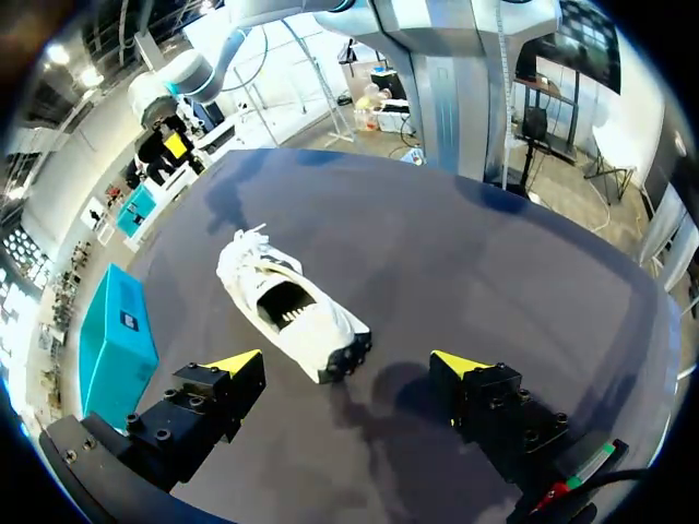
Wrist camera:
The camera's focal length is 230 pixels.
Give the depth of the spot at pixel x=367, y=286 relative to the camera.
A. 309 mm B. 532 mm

A.

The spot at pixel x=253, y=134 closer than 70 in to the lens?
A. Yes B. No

B.

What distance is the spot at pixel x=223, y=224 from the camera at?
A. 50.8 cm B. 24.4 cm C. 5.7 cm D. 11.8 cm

A.

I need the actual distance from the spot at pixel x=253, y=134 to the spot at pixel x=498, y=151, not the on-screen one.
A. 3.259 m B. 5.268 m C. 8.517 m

A.

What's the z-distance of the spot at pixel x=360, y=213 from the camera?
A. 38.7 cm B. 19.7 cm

A.

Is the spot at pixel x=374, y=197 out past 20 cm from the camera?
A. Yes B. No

A.

